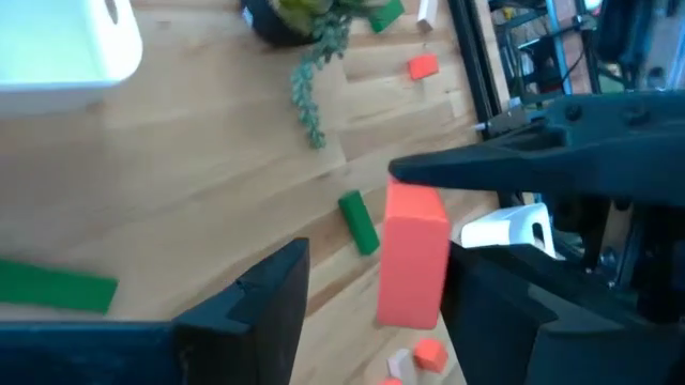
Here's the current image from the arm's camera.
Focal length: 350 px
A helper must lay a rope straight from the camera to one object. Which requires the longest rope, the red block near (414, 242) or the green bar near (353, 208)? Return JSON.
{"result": "the green bar"}
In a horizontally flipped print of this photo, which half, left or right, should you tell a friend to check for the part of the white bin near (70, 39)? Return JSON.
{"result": "right"}
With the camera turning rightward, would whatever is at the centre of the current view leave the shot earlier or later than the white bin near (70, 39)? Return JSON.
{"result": "later"}
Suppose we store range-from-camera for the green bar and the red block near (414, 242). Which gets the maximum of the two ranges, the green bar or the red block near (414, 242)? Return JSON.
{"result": "the green bar"}
